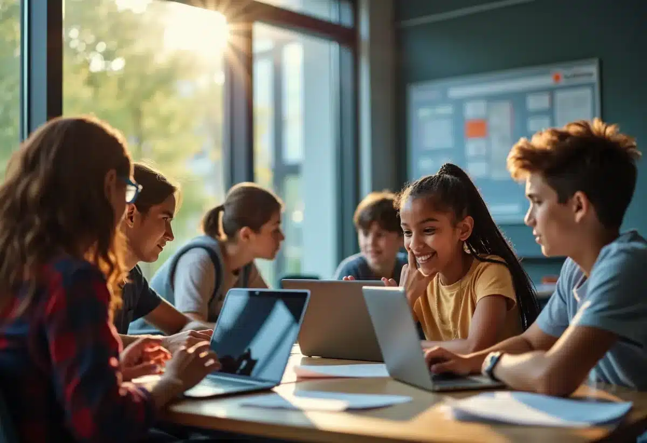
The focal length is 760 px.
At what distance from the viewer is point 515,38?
15.0 ft

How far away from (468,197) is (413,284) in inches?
11.7

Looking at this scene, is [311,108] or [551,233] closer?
[551,233]

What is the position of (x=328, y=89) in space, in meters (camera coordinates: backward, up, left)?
(-5.06, 0.88, -0.03)

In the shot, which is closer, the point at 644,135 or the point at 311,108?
the point at 644,135

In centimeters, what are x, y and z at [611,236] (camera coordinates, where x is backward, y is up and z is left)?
(-151, -3, -57)

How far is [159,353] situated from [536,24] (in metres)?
3.49

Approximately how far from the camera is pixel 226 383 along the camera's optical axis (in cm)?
157

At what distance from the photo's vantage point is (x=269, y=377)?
5.11ft

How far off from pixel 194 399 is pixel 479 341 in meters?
0.74

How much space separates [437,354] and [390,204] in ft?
6.55

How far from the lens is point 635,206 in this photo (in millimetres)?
4117

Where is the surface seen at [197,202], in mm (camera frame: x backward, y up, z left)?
(-4523, 113, 756)

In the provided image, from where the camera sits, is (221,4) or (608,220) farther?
(221,4)

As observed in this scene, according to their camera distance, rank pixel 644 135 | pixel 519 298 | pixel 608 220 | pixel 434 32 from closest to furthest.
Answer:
pixel 608 220
pixel 519 298
pixel 644 135
pixel 434 32

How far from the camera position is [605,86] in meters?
4.26

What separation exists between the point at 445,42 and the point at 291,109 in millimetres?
1148

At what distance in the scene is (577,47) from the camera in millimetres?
4355

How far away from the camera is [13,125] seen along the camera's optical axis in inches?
125

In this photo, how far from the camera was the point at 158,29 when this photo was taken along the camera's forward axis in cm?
393

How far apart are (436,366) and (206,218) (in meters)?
1.88

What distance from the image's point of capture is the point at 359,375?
1659 millimetres

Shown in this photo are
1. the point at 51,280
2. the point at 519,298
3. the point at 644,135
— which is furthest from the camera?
the point at 644,135
